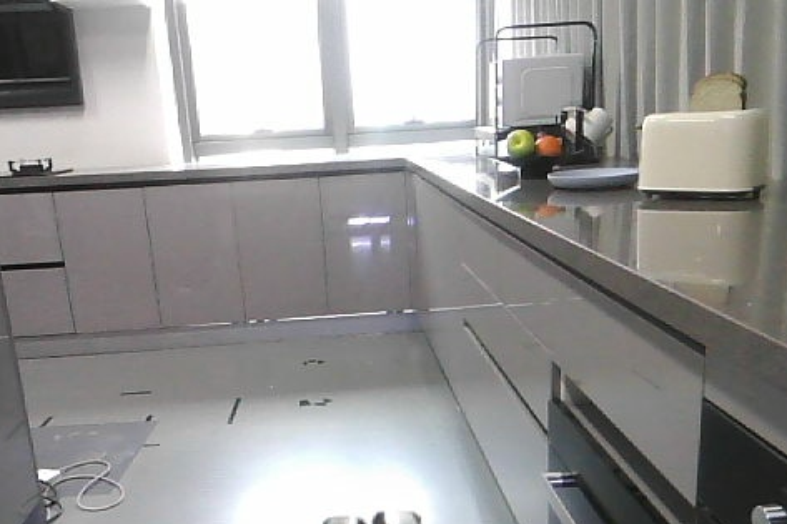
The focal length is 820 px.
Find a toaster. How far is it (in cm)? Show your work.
Position in the image: (706, 153)
Endpoints: (702, 112), (702, 195)
Apparent size = 195 - 112 = 83 px
Actual size ≈ 15.0 cm
Depth = focal length * actual size / apparent size = 820 * 15.0 / 83 = 148.2 cm
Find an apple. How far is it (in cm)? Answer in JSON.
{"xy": [521, 142], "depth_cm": 222.7}
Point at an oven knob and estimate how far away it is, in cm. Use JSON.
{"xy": [776, 523], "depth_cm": 70.8}
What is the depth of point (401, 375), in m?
3.335
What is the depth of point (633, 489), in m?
1.114
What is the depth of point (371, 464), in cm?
250.7
